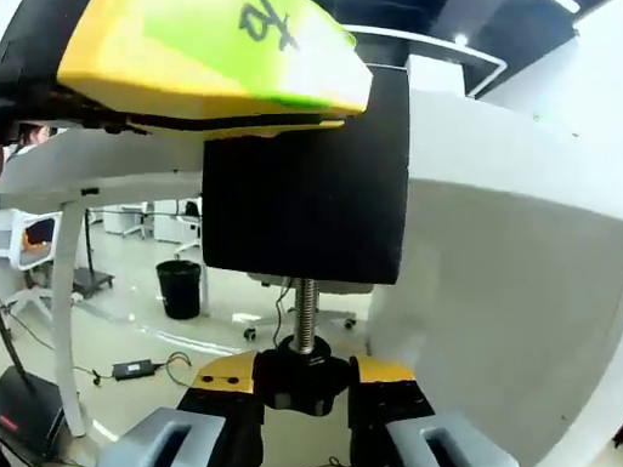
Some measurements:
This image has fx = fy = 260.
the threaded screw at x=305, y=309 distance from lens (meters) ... 0.09
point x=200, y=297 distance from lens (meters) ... 1.38
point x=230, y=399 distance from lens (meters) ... 0.07
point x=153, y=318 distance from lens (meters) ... 1.20
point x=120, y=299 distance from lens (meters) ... 1.31
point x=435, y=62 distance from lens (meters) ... 2.49
